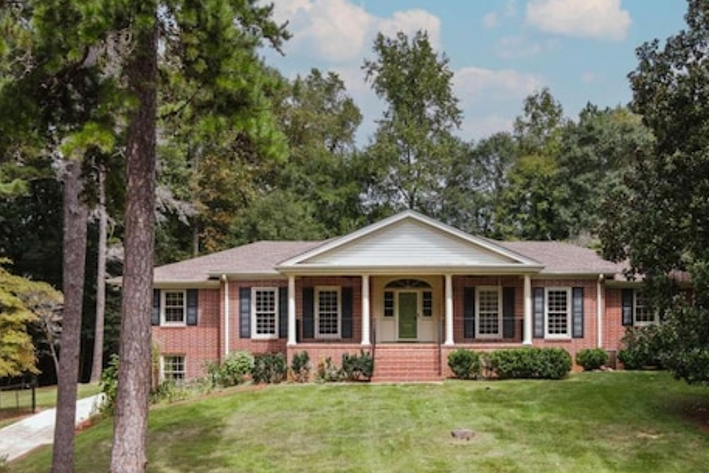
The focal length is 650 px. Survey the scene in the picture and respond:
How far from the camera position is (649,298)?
13486mm

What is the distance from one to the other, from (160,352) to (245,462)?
9.82 metres

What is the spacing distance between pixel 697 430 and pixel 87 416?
13.7 metres

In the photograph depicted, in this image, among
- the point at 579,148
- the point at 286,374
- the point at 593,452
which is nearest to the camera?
the point at 593,452

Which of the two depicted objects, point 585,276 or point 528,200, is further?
point 528,200

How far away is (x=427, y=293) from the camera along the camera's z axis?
72.2 ft

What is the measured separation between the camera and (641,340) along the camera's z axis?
1311 centimetres

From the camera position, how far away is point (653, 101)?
1268 centimetres

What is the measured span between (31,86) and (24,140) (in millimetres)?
650

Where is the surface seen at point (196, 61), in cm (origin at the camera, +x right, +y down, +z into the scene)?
(-175, -195, 756)

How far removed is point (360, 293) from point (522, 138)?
79.0 feet

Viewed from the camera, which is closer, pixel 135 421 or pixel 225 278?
pixel 135 421

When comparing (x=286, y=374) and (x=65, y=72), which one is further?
(x=286, y=374)

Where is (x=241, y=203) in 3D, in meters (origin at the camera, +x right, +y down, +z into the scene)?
(-6.09, -1.74, 36.22)

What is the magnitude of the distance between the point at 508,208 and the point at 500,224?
1.07m

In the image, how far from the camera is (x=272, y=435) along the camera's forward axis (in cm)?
1260

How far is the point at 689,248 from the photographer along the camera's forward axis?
487 inches

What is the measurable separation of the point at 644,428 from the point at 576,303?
27.4 ft

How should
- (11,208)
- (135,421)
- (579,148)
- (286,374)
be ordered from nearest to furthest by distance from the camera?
1. (135,421)
2. (286,374)
3. (11,208)
4. (579,148)

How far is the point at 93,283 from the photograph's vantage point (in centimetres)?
3046

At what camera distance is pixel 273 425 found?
43.6ft

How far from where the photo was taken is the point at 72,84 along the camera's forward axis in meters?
8.67

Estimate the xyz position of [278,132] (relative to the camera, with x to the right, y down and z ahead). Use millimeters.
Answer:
(-887, -1224, 7906)
